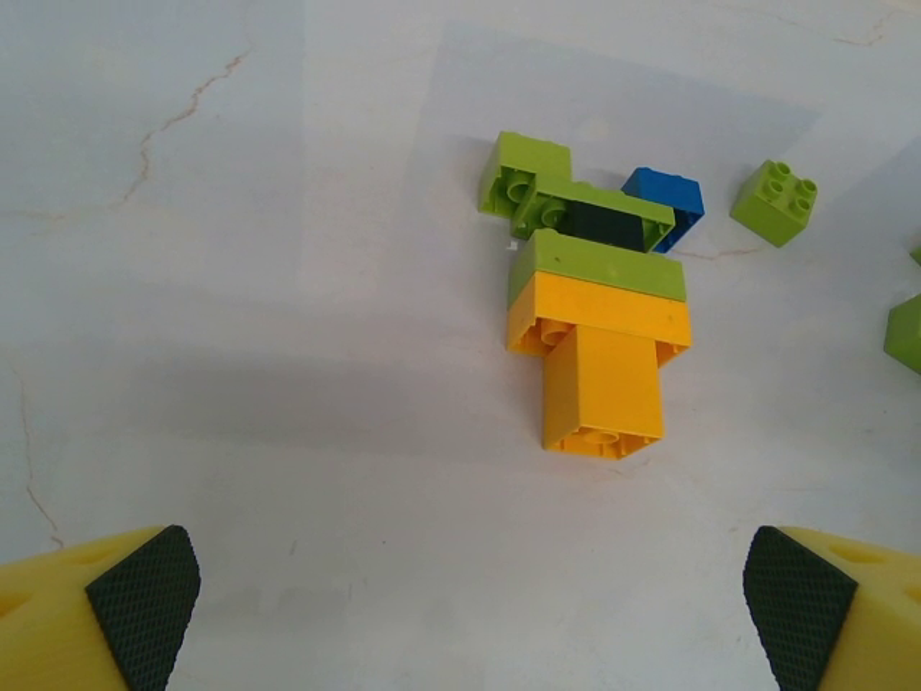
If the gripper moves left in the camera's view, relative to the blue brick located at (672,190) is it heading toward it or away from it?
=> away from it
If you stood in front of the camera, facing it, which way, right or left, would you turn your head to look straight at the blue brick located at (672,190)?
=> left
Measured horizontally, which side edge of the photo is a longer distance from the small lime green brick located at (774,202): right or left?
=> left
